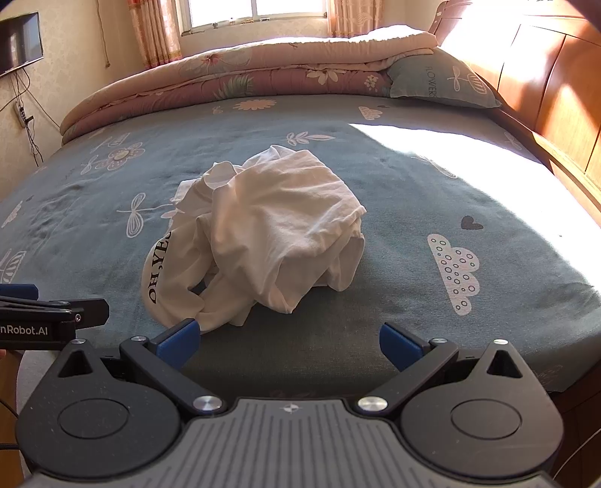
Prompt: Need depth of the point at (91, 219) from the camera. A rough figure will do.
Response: approximately 18 in

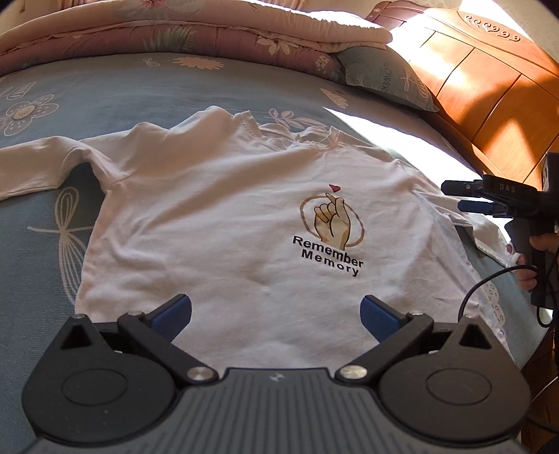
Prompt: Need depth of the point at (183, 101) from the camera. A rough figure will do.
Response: approximately 15 in

